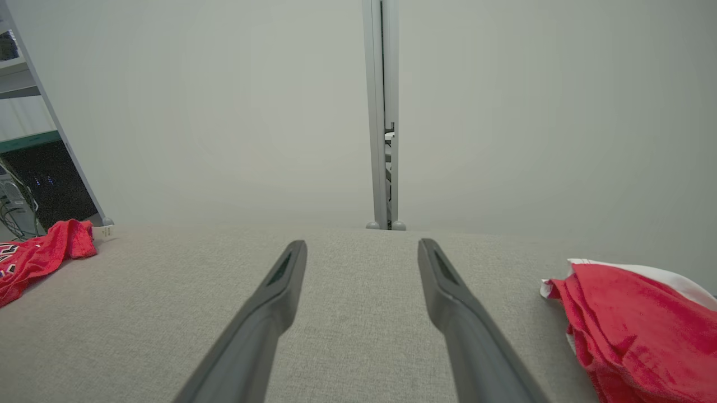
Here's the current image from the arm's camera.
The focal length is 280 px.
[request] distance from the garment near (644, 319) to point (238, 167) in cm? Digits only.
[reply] 82.5
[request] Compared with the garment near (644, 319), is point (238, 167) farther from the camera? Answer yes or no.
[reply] Yes.
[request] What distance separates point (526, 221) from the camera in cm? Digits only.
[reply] 68.6
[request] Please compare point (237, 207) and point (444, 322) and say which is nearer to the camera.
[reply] point (444, 322)
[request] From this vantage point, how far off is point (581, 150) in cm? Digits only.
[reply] 58.8
